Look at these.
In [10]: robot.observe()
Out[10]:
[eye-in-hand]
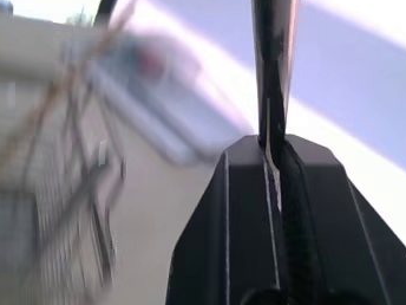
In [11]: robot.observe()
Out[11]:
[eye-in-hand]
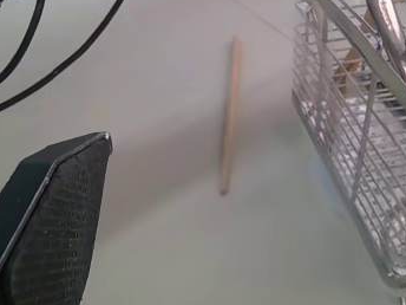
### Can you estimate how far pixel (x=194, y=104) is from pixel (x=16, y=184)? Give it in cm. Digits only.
37.6

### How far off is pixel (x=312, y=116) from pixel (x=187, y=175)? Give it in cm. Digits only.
11.7

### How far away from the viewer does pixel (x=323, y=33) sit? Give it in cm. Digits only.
31.8

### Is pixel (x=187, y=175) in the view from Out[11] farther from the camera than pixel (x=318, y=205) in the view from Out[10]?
Yes.

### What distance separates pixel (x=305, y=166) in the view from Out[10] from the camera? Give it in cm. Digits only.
7.7

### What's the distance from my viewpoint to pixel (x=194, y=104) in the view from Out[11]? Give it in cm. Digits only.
44.4

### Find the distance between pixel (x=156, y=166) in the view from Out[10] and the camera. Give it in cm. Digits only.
59.7

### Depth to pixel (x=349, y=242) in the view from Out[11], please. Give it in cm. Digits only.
31.5

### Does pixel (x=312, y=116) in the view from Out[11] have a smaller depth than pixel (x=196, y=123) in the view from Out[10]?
Yes.

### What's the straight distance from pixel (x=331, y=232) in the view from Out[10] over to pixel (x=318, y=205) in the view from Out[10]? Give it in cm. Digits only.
0.5

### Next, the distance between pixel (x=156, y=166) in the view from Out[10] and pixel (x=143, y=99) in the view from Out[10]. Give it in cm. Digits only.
16.5

